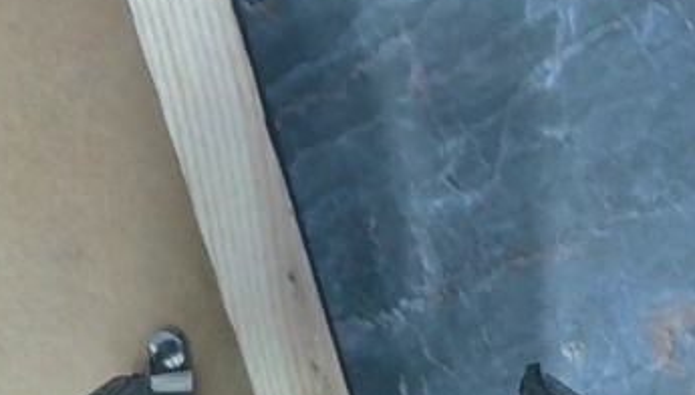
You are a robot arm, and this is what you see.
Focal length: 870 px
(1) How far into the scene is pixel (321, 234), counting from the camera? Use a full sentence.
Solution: The z-distance from the camera to pixel (321, 234) is 0.159 m.
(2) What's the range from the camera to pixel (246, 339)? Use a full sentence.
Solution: Measured from the camera, pixel (246, 339) is 0.145 m away.
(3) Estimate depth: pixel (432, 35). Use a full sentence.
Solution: Pixel (432, 35) is at a depth of 0.156 m.
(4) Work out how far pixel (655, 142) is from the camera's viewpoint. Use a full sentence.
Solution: In this image, the depth of pixel (655, 142) is roughly 0.160 m.
